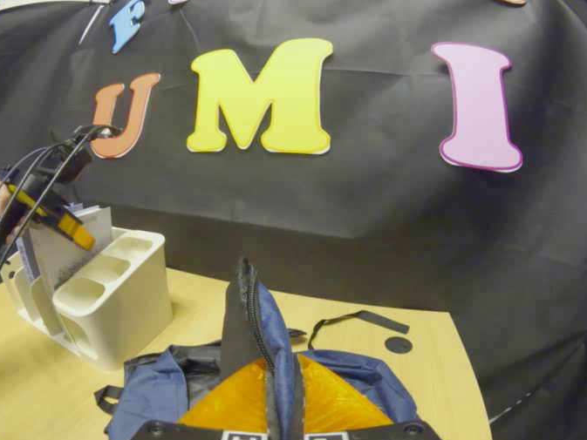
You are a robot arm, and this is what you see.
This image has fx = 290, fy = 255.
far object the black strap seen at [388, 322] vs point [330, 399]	black strap seen at [388, 322]
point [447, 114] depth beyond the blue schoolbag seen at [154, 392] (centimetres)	15.2
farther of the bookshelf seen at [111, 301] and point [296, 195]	point [296, 195]
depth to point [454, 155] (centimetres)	42.6
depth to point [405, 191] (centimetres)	48.6
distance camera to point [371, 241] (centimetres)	53.4
